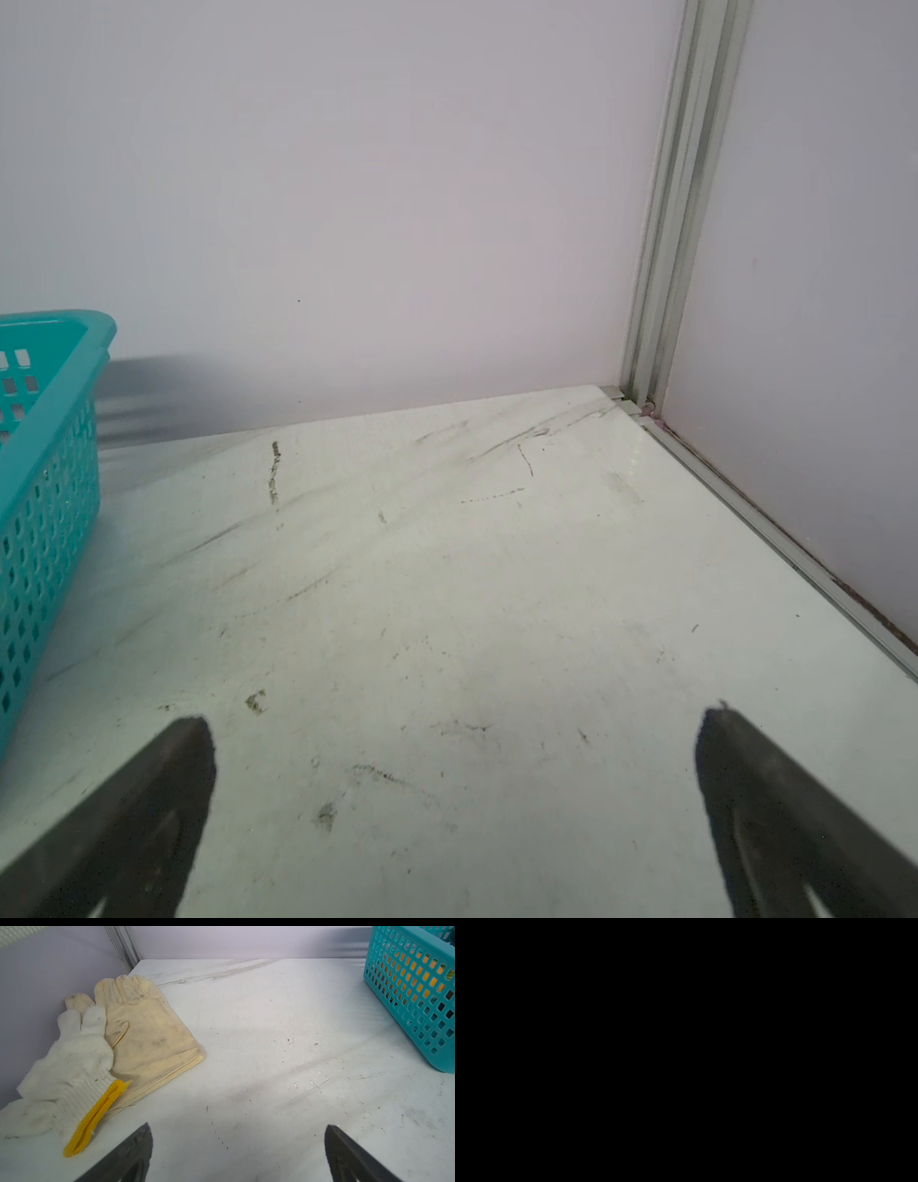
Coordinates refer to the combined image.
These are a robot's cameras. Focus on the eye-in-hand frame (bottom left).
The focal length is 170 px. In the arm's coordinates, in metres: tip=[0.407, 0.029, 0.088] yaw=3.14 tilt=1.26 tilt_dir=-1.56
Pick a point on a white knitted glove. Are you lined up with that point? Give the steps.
White knitted glove: pixel (72, 1068)
Going straight down, the gripper lands at: (243, 1167)
Gap right in the picture ~ -0.187 m
Gap up in the picture ~ 0.086 m
Picture right, in the arm's axes = (cos(yaw), sin(yaw)) = (cos(3.14), sin(3.14)) = (-1.000, 0.002)
Picture up, in the arm's axes = (-sin(yaw), cos(yaw)) = (-0.002, -1.000)
Move = gap right * picture right + gap up * picture up = -0.187 * (-1.000, 0.002) + 0.086 * (-0.002, -1.000) = (0.187, -0.086) m
Goal = tip + move = (0.407, 0.029) + (0.187, -0.086) = (0.594, -0.057) m
Distance to move = sqrt(0.187**2 + (-0.086)**2) = 0.206 m
Lined up (within 0.02 m)? 0.206 >= 0.02, so no
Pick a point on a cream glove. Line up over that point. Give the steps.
Cream glove: pixel (148, 1032)
Going straight down, the gripper lands at: (243, 1167)
Gap right in the picture ~ -0.127 m
Gap up in the picture ~ 0.149 m
Picture right, in the arm's axes = (cos(yaw), sin(yaw)) = (cos(3.14), sin(3.14)) = (-1.000, 0.002)
Picture up, in the arm's axes = (-sin(yaw), cos(yaw)) = (-0.002, -1.000)
Move = gap right * picture right + gap up * picture up = -0.127 * (-1.000, 0.002) + 0.149 * (-0.002, -1.000) = (0.127, -0.149) m
Goal = tip + move = (0.407, 0.029) + (0.127, -0.149) = (0.534, -0.120) m
Distance to move = sqrt(0.127**2 + (-0.149)**2) = 0.196 m
Lined up before moving (within 0.02 m)? 0.196 >= 0.02, so no
